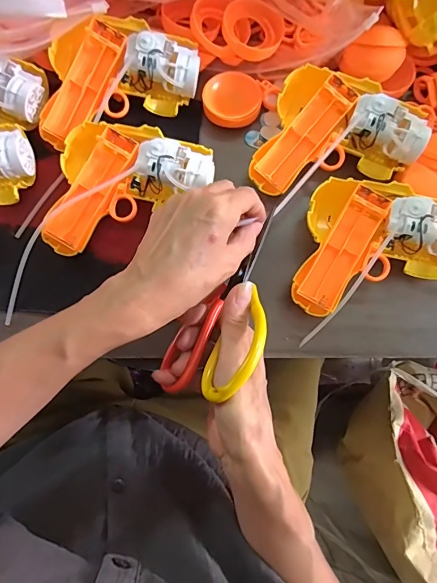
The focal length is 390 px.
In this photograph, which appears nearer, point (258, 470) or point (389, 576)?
point (258, 470)

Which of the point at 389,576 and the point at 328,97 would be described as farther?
the point at 389,576

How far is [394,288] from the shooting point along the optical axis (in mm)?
354

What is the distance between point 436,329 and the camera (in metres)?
0.356

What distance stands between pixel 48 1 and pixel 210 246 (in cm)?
24.3

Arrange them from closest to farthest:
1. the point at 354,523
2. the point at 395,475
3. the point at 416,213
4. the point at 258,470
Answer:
the point at 258,470 < the point at 416,213 < the point at 395,475 < the point at 354,523

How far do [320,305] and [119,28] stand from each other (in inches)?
12.15

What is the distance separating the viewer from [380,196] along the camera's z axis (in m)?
0.338

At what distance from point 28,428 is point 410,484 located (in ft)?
1.454

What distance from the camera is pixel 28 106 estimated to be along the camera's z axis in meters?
0.352

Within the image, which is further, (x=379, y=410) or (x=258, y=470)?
(x=379, y=410)

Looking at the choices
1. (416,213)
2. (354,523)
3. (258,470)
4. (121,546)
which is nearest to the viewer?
(258,470)

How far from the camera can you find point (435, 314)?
35.8 cm

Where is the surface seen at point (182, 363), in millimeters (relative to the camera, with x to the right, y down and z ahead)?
(-28, 56, 300)

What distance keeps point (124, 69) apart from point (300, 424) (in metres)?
0.436

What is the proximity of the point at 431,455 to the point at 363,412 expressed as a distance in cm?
9.6

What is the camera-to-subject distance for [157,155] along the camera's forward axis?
33.7cm

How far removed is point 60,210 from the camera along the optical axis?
0.344 meters

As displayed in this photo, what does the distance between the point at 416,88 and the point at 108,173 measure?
313 mm

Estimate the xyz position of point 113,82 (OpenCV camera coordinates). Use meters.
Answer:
(-0.096, -0.192, 0.357)

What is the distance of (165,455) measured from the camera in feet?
1.149

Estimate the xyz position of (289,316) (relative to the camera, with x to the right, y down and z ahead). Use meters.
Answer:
(0.064, 0.023, 0.350)

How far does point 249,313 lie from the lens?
0.283 metres
